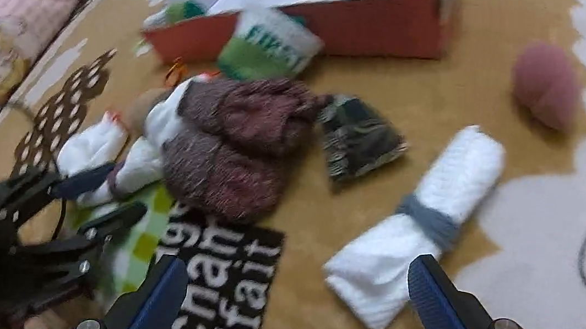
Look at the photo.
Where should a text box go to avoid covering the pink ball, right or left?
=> left
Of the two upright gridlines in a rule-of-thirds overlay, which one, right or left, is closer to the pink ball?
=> right
